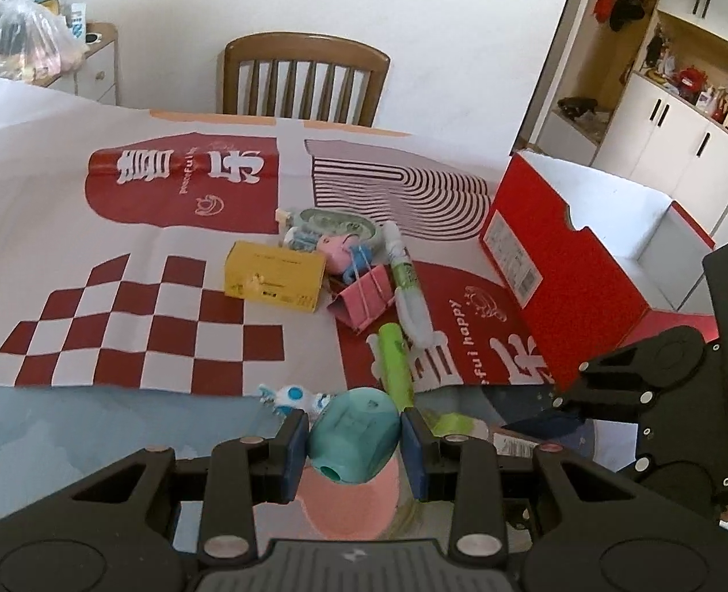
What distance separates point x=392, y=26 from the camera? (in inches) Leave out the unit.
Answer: 40.8
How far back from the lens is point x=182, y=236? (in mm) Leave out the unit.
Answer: 342
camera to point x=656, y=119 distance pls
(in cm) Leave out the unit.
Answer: 184.3
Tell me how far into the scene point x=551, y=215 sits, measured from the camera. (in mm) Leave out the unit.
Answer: 327
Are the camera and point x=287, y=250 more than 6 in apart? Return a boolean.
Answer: True
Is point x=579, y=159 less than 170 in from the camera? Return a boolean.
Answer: True
